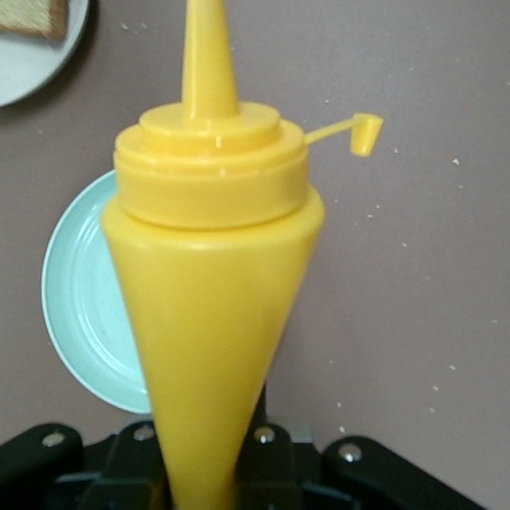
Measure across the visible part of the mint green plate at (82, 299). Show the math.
Actual size ~ 15.9 cm
Edge pixels: (73, 202), (102, 398)
Size in pixels = sqrt((102 - 73)**2 + (398 - 202)**2) = 198 px
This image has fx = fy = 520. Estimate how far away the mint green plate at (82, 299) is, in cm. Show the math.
Distance from the camera = focal length * actual size / size in pixels = 520 * 15.9 / 198 = 41.8 cm
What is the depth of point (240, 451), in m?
0.11
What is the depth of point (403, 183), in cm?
40.7
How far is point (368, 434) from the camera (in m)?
0.39
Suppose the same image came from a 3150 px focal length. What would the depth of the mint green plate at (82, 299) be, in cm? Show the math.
Distance from the camera = focal length * actual size / size in pixels = 3150 * 15.9 / 198 = 253.0 cm
